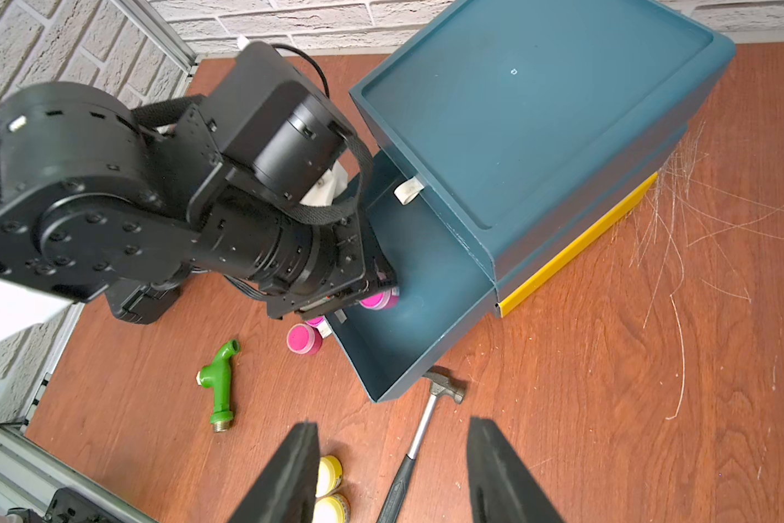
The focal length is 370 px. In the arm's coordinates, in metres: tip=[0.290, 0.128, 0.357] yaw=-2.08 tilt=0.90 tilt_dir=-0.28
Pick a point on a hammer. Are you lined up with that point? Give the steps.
Hammer: at (444, 386)
Where the gripper would land, going straight down: (483, 414)
Offset right in the image ≈ -0.038 m
Offset up in the image ≈ 0.026 m
Image right, in the arm's axes = (cos(yaw), sin(yaw)) = (cos(-2.08), sin(-2.08)) = (-0.487, -0.873)
Image up, in the arm's axes = (-sin(yaw), cos(yaw)) = (0.873, -0.487)
Move = offset right × image right + offset up × image up = -0.038 × (-0.487, -0.873) + 0.026 × (0.873, -0.487) = (0.041, 0.021) m
Goal = tip + move = (0.290, 0.128) + (0.041, 0.021) = (0.331, 0.149) m
Length of the move = √(0.041² + 0.021²) = 0.046 m
Lined up (within 0.02 m)? 0.046 ≥ 0.02, so no
